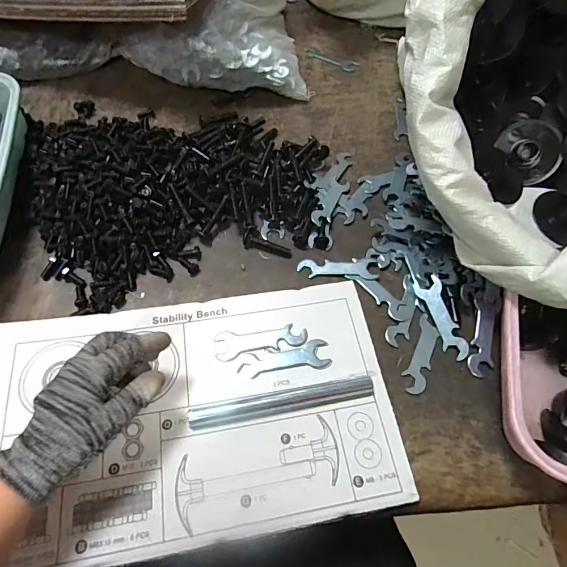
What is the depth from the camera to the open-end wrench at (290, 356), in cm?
40.1
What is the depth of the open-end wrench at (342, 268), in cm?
46.8
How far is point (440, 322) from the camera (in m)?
0.433
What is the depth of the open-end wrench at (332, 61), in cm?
66.9
